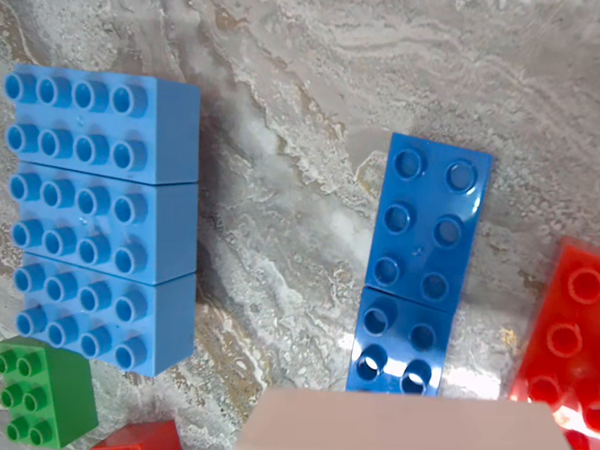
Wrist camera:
Prompt: How far is the marble tabletop near x=509, y=27 from where the picture was taken?
a: 12.3 cm
b: 3.4 cm
c: 1.8 cm
d: 6.5 cm
Response: a

Prompt: Estimate depth: the red brick near x=594, y=335.
a: 10.4 cm
b: 20.5 cm
Response: a

Prompt: Calculate the distance from the marble tabletop near x=509, y=27 to the light blue slab near x=99, y=215.
a: 3.4 cm
b: 14.7 cm
c: 30.5 cm
d: 7.1 cm
Response: b

